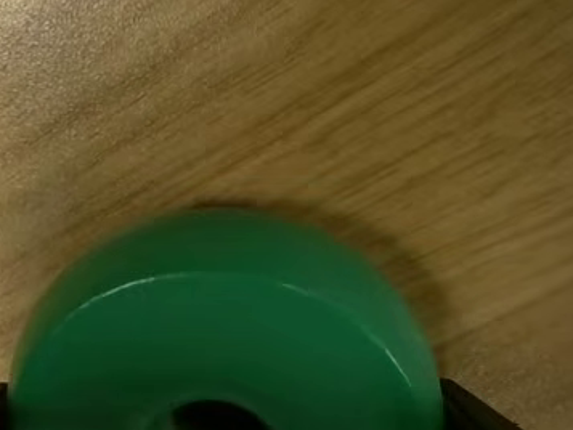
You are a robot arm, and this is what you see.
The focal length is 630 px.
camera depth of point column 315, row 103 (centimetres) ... 8
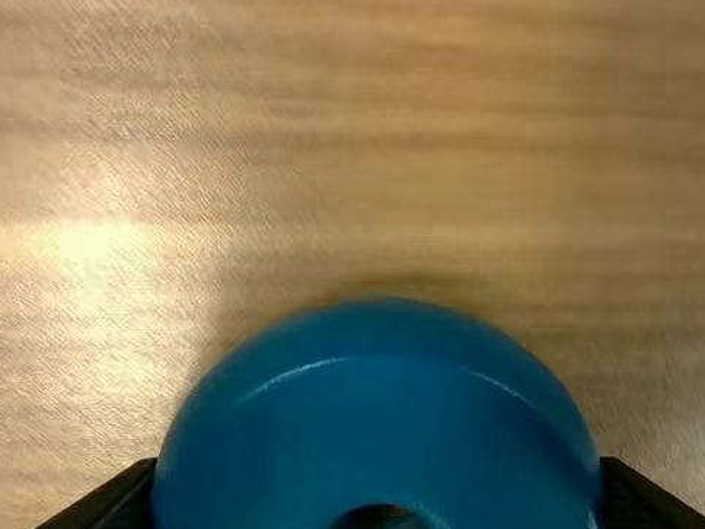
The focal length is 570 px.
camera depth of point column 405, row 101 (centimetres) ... 9
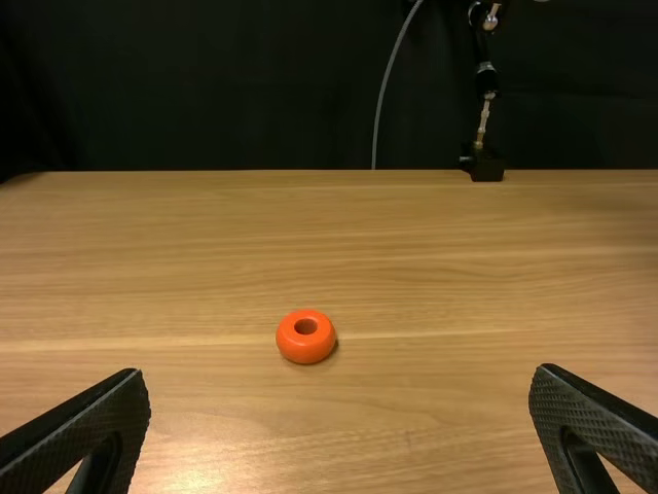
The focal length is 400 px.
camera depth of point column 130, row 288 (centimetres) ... 36
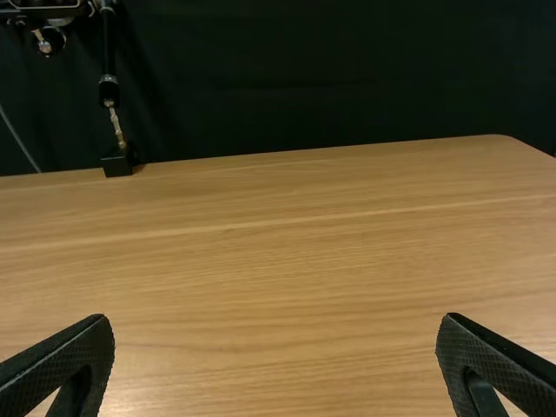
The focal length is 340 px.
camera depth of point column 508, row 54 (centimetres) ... 64
